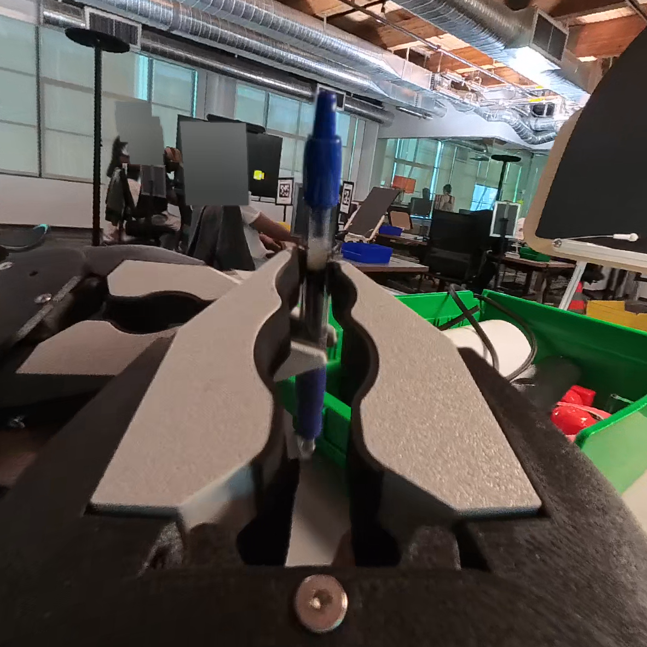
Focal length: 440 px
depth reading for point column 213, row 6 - 170.0 in
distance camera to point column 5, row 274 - 7.5 in
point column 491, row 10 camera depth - 136.6 in
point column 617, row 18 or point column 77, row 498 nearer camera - Point column 77, row 498
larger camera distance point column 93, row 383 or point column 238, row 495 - Point column 93, row 383
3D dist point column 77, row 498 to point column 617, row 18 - 259.5 in
